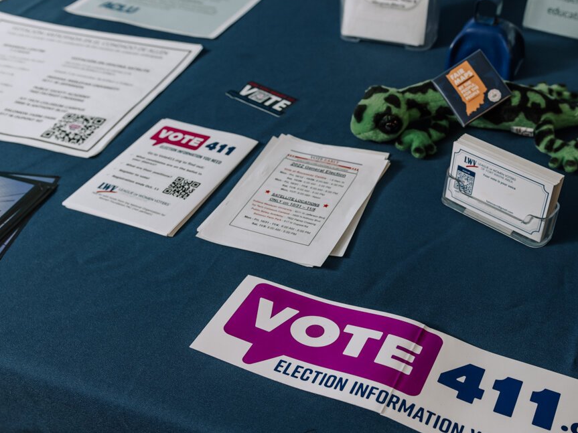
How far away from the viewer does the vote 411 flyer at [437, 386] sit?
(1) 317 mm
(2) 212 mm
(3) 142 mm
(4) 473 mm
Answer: (4)
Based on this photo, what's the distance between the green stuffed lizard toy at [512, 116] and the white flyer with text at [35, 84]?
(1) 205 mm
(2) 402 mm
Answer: (2)
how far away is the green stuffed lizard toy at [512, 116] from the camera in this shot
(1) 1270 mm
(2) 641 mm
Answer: (2)
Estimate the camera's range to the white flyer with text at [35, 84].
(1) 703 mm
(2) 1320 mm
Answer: (1)
